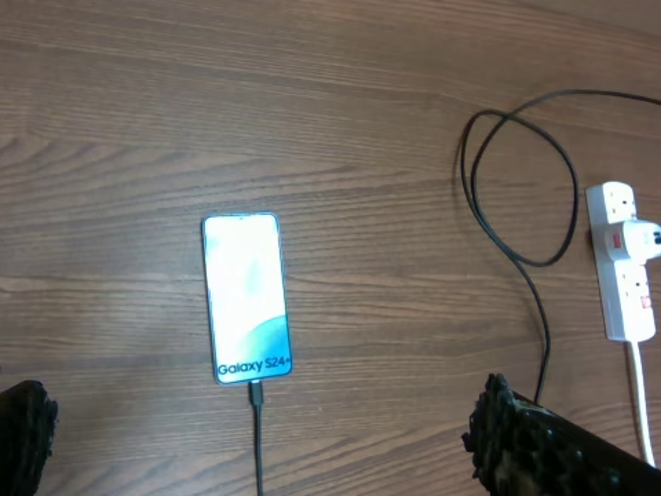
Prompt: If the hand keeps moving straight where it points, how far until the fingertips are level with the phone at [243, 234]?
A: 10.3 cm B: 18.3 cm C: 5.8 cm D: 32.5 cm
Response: D

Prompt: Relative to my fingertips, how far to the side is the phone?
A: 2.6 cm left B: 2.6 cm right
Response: A

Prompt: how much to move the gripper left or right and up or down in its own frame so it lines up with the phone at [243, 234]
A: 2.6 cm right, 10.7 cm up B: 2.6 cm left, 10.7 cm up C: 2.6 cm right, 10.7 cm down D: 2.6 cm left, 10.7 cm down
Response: D

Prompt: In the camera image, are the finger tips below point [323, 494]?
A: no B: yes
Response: A

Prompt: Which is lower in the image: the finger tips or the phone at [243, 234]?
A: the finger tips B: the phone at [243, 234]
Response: A

